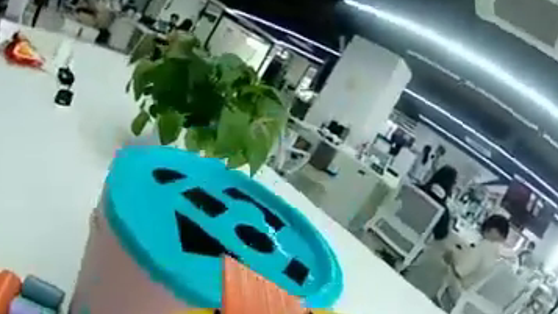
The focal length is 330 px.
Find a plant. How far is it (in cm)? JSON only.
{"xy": [213, 99], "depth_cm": 61.4}
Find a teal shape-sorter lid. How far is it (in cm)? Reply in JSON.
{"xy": [182, 211], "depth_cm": 22.3}
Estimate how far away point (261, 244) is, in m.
0.243
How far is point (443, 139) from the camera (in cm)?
479.0
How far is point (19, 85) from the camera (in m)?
0.683
